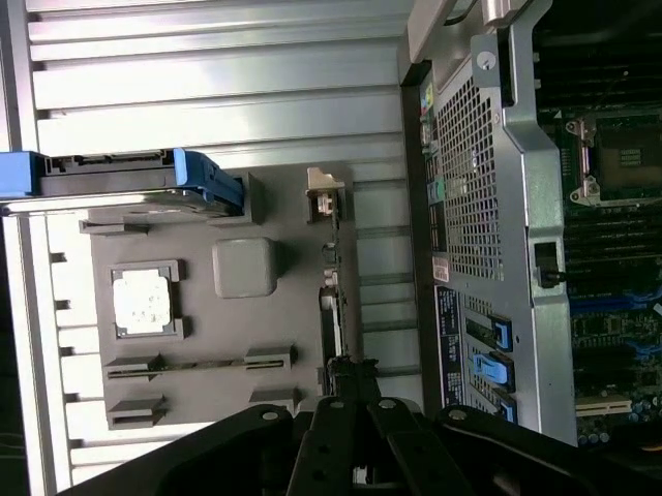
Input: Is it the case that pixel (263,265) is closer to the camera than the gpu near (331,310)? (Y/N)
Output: Y
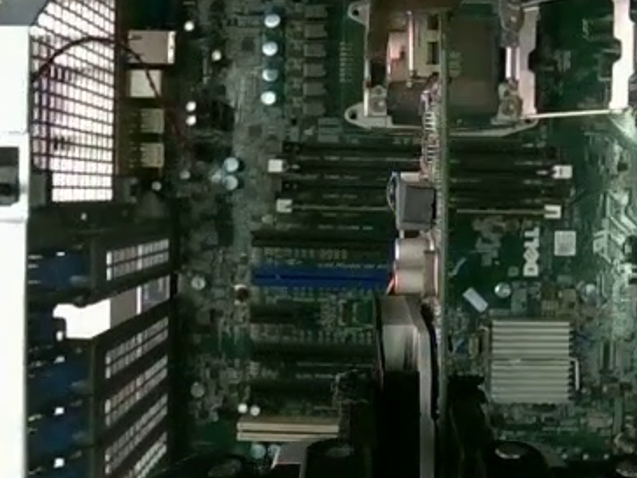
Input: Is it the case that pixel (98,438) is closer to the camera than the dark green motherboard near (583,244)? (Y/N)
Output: Y
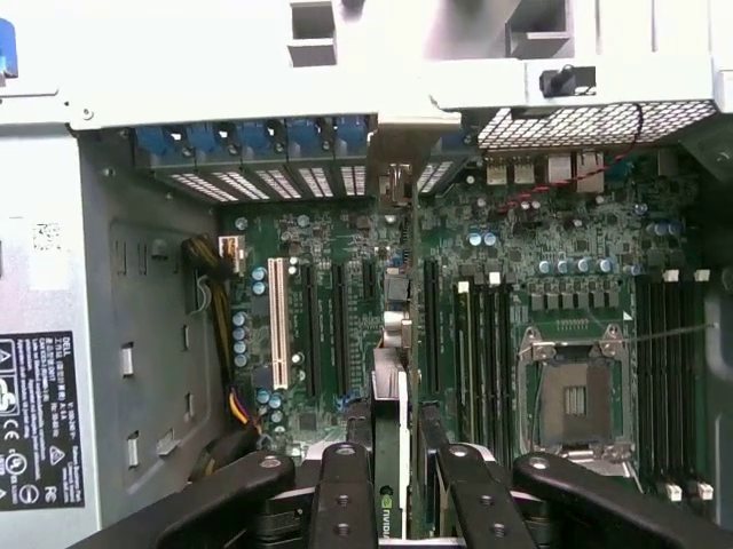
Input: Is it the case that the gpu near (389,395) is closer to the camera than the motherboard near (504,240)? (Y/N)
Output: Y
